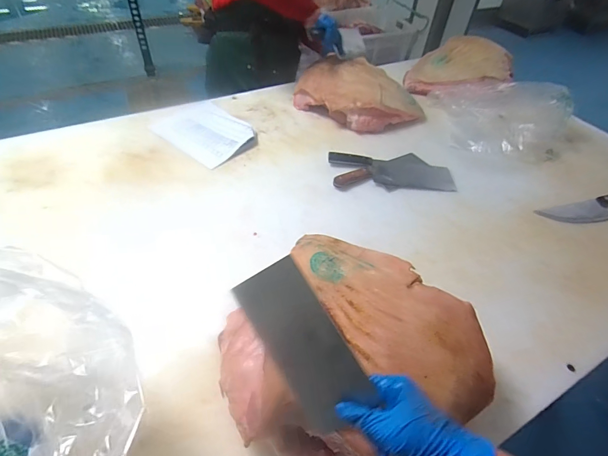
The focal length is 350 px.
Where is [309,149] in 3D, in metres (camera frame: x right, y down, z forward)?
(0.018, -0.235, 1.054)

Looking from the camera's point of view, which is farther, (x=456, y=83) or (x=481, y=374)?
(x=456, y=83)

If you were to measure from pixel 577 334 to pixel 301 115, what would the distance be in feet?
3.184

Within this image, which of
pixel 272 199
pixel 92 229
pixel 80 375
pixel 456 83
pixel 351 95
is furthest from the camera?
pixel 456 83

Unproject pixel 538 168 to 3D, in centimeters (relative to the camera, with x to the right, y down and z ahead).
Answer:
(74.3, -19.0, 111.0)

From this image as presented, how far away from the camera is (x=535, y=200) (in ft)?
3.330

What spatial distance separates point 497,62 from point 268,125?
0.975m

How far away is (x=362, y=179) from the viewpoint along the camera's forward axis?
97.1 centimetres

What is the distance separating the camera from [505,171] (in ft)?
3.541

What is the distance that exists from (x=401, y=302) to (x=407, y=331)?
0.167 feet

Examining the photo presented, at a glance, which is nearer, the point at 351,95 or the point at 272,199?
the point at 272,199

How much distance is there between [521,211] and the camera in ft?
3.184

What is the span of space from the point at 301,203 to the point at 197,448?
22.52 inches

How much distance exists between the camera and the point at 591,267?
84.1 centimetres

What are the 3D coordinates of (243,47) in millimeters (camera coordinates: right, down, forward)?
(-228, -677, 1315)

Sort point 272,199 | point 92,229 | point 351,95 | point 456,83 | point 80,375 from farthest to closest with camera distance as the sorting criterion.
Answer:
point 456,83 → point 351,95 → point 272,199 → point 92,229 → point 80,375

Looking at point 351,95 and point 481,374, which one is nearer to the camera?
point 481,374

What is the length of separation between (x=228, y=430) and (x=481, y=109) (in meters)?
1.195

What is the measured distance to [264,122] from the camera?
1202mm

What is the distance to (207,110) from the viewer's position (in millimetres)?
1200

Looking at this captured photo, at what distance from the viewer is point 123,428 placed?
390 mm

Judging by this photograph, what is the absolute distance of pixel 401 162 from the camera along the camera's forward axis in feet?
3.464

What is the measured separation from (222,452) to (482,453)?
1.137 feet
